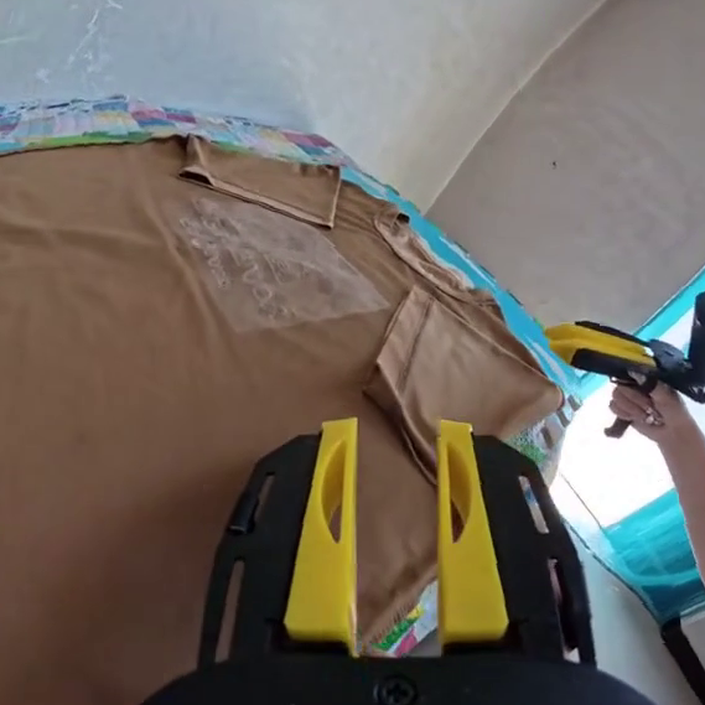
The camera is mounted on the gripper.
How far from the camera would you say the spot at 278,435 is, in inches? 8.4 in
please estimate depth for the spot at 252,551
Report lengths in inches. 2.8 in
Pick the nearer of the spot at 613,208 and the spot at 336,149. the spot at 336,149
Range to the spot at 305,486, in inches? 3.5 in
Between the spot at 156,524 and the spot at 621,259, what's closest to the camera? the spot at 156,524
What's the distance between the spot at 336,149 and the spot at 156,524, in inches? 39.4 in
